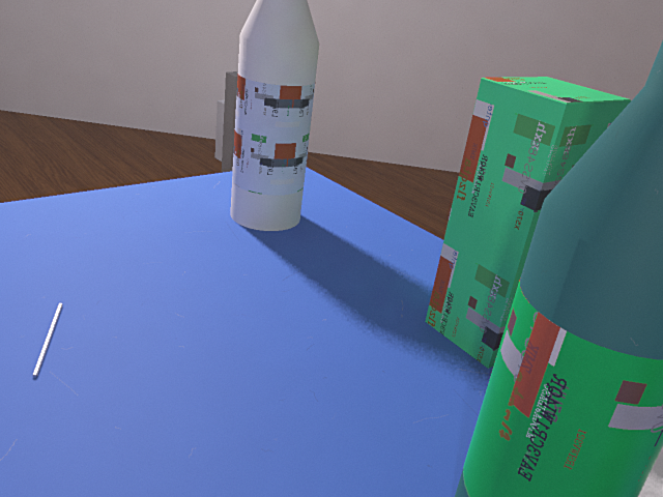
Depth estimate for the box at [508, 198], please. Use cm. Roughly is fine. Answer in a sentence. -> Measured from the camera, the box at [508, 198] is 41 cm away.
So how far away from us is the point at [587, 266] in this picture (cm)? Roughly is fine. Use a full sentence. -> The distance between the camera and the point at [587, 266] comes out to 22 cm.
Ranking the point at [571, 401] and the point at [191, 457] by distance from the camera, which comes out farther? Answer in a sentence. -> Checking the point at [571, 401] against the point at [191, 457], the farther from the camera turns out to be the point at [191, 457].
